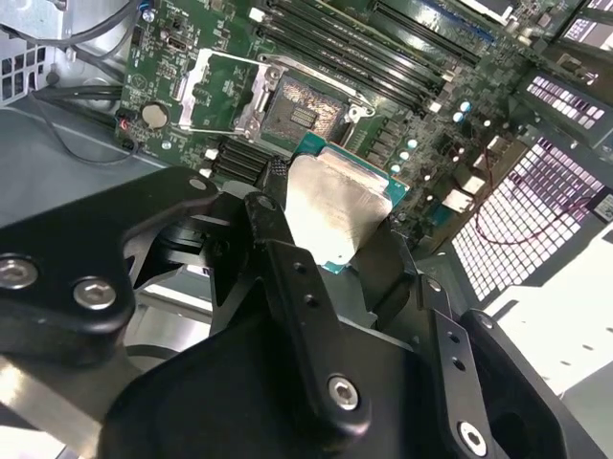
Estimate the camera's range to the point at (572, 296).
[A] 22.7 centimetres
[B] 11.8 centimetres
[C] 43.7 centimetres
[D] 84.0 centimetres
C
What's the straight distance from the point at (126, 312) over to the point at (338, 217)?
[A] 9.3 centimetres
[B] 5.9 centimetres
A
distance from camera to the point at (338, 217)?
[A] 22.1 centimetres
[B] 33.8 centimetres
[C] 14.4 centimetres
C
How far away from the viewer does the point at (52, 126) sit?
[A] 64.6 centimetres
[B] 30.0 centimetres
B
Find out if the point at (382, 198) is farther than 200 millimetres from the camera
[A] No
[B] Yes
A
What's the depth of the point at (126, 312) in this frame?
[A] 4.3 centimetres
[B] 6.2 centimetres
B
